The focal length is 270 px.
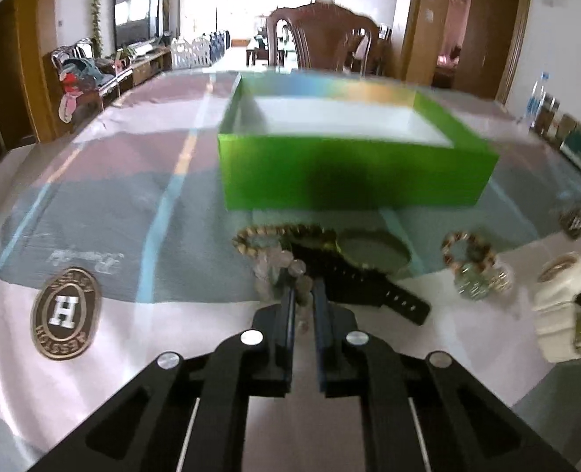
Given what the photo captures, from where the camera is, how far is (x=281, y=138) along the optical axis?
7.24 inches

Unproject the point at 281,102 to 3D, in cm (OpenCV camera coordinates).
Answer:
(-1.4, -18.7, 34.7)

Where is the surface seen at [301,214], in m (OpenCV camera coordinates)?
(0.009, -0.019, 0.235)

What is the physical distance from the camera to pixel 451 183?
23.1 cm

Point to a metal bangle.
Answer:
[375,248]

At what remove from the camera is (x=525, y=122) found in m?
0.58

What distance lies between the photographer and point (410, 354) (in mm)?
151

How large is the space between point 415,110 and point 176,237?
1.249 feet

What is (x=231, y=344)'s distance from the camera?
7.9 cm

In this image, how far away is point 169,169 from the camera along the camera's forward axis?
0.28 metres

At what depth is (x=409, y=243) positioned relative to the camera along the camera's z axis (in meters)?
0.22

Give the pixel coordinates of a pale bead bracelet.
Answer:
(278, 261)

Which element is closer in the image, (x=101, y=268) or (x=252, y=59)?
(x=101, y=268)

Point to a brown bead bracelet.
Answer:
(258,237)

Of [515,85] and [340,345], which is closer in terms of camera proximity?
[340,345]

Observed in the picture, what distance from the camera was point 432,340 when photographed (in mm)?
157

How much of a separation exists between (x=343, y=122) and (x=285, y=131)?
0.302ft

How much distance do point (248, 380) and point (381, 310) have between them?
0.13 meters

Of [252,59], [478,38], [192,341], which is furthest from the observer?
[252,59]

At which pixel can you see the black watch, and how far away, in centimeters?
[359, 285], 16.8 centimeters

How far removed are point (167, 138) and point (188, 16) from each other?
590.7 cm
